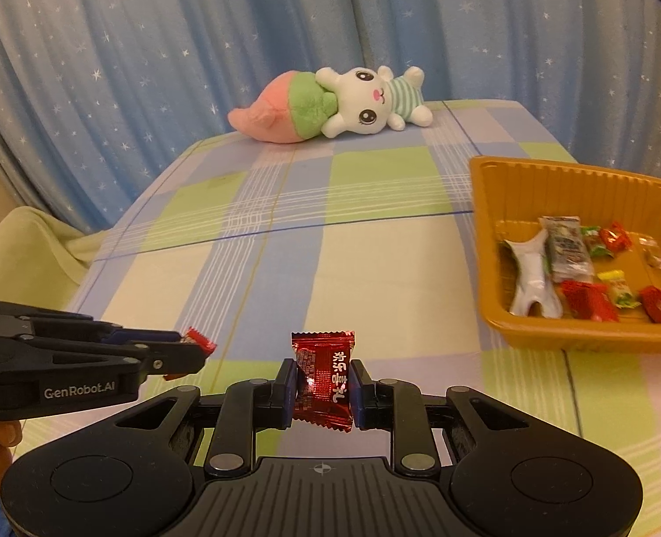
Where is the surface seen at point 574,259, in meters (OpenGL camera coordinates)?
(0.217, 0.012, -0.232)

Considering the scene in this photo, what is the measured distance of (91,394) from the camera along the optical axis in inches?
3.74

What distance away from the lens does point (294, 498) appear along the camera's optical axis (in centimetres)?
4.5

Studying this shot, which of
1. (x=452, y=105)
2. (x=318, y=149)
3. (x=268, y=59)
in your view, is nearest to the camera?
(x=318, y=149)

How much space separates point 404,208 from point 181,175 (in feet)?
1.58

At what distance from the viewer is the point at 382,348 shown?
0.811ft

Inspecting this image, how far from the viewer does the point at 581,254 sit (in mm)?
232

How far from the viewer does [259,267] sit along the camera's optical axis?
34.9 centimetres

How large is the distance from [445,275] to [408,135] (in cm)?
31.5

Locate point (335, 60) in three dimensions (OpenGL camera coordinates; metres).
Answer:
(0.014, 0.442, -0.595)

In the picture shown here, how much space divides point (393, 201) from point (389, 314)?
161 millimetres

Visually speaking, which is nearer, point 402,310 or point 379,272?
point 402,310

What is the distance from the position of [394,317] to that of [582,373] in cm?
16.5

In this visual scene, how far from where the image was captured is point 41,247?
0.90 metres

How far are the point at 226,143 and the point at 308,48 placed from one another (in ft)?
1.03

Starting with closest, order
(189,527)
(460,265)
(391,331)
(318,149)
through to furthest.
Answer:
(189,527) → (391,331) → (460,265) → (318,149)

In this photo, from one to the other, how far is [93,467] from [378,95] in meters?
0.56

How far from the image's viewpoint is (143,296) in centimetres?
36.4

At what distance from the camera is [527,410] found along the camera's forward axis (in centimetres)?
18.1

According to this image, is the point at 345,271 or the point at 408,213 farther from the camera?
the point at 408,213

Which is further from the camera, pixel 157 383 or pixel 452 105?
pixel 452 105

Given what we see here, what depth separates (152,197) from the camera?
1.895ft

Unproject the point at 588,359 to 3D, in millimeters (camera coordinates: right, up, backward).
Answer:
(202, -66, -189)
